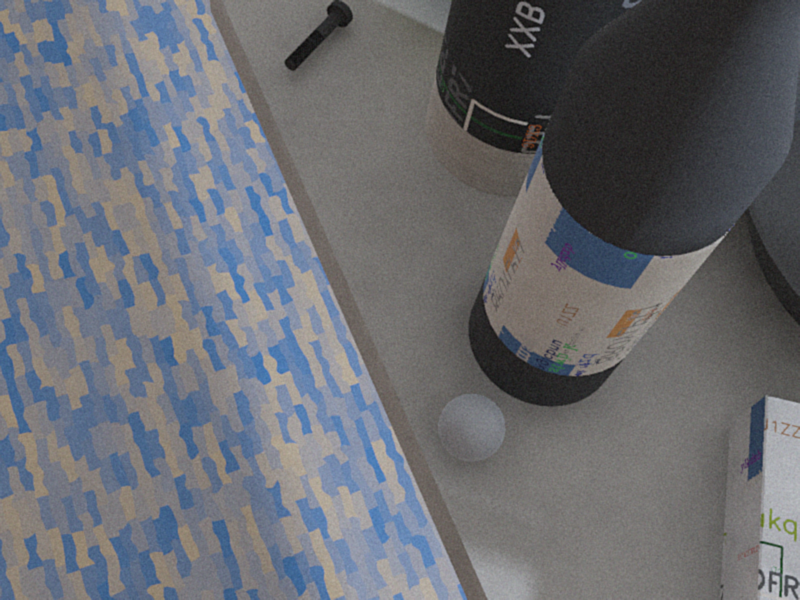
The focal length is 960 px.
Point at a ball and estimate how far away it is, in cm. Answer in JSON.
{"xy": [471, 427], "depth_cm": 42.5}
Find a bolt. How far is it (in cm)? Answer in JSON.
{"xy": [333, 20], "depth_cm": 54.4}
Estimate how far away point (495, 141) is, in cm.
47.8
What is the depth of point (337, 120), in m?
0.527
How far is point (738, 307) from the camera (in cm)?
50.3
